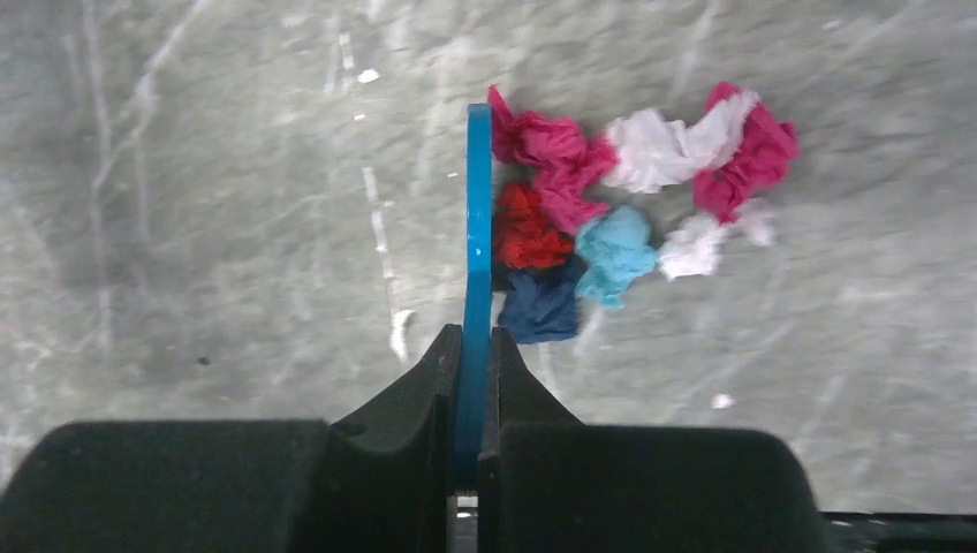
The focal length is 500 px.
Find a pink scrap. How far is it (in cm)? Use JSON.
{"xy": [727, 184], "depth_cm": 22.0}
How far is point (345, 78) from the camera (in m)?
0.239
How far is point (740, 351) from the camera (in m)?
0.254
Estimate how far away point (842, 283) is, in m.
0.236
